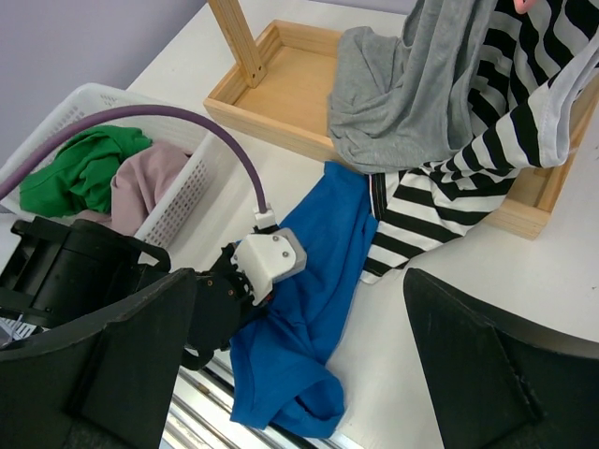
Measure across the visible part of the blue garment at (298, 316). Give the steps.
Actual size ≈ 36.6 cm
Endpoints: (279, 424), (325, 163)
Size in the image = sqrt((325 - 279)^2 + (424 - 163)^2) = 265 px
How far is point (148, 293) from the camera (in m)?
0.114
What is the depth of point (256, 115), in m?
0.613
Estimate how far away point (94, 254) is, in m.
0.263
